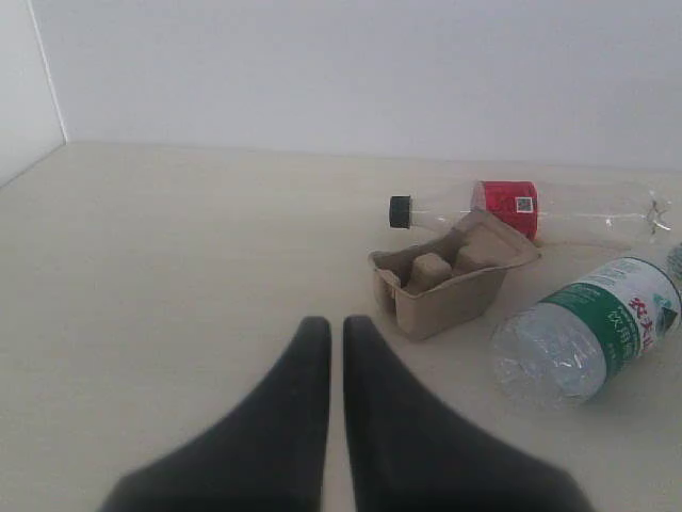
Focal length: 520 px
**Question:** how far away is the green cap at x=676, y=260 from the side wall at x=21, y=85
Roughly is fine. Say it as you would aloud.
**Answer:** twenty-nine inches

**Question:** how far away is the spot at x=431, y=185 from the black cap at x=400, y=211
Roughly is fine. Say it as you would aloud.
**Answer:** six inches

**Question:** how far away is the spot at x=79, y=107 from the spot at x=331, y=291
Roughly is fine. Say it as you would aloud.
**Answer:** nineteen inches

